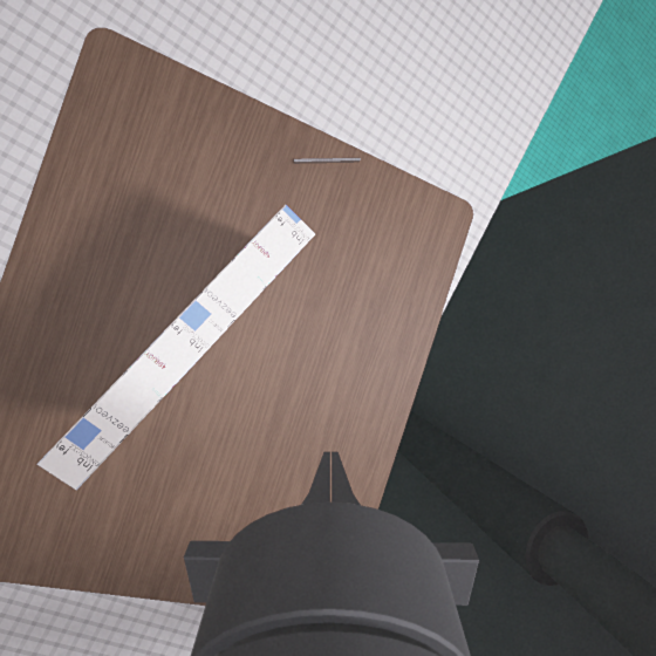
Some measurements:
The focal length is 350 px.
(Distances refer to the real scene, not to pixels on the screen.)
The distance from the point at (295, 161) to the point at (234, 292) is 7.4 inches.
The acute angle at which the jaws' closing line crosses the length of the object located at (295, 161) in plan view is 7°.
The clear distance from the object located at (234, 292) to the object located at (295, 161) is 3.1 inches.
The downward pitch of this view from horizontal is 76°.
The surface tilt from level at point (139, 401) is 0°.
